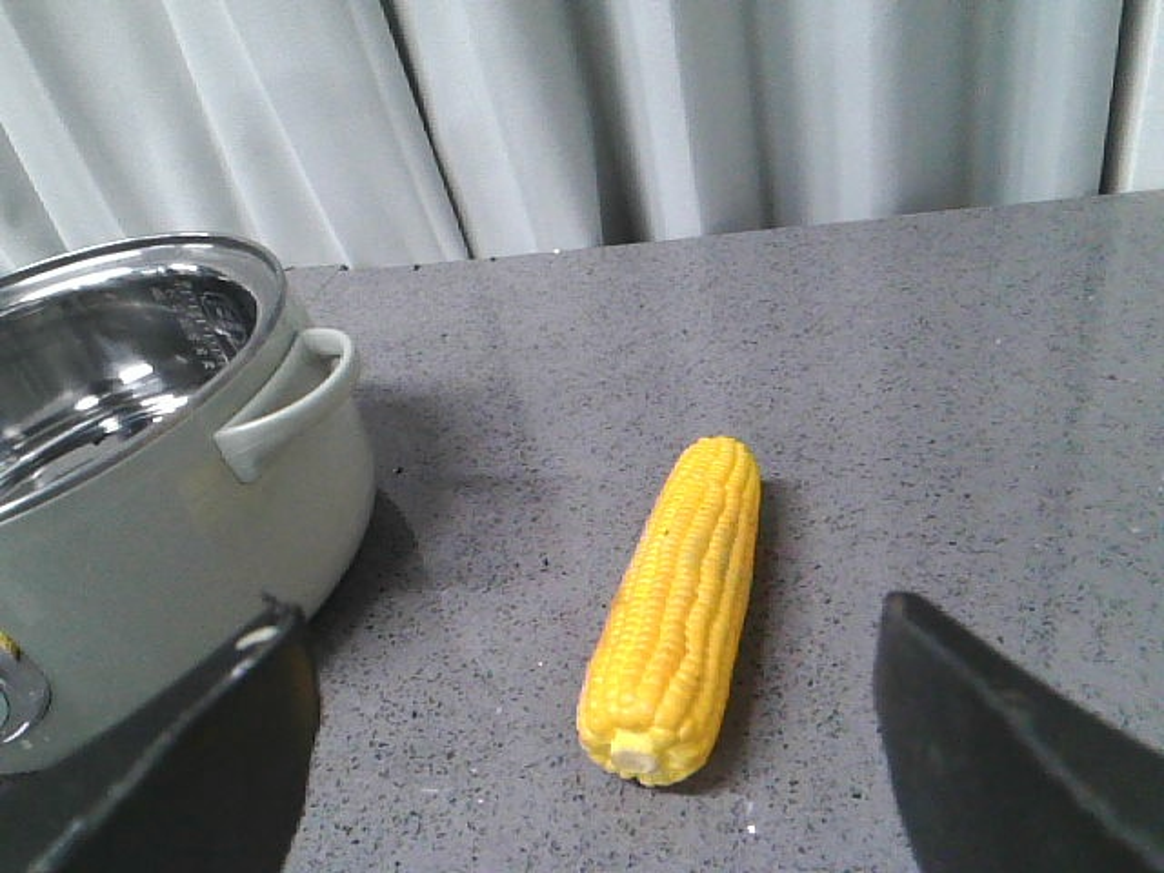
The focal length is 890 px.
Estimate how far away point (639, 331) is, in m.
0.564
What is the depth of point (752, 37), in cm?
60.7
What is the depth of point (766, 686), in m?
0.339
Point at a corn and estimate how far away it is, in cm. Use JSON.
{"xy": [652, 701], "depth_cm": 29.0}
